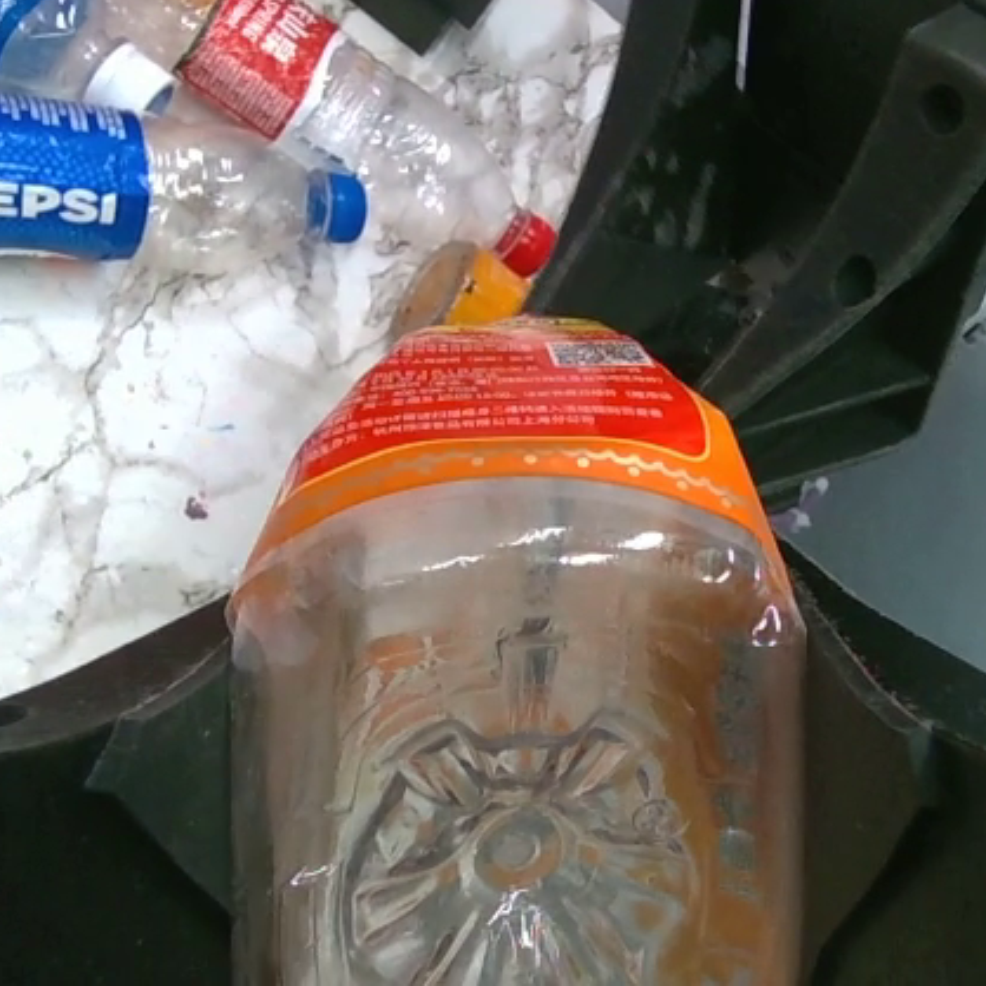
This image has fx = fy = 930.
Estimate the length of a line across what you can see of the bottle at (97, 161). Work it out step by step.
Physical size: about 5.5 cm
Opposite edges: (90, 259), (101, 106)
Size in the image = sqrt((101 - 90)^2 + (259 - 106)^2) = 153 px
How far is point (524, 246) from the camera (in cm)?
46.8
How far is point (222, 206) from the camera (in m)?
0.365
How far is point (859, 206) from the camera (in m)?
0.162
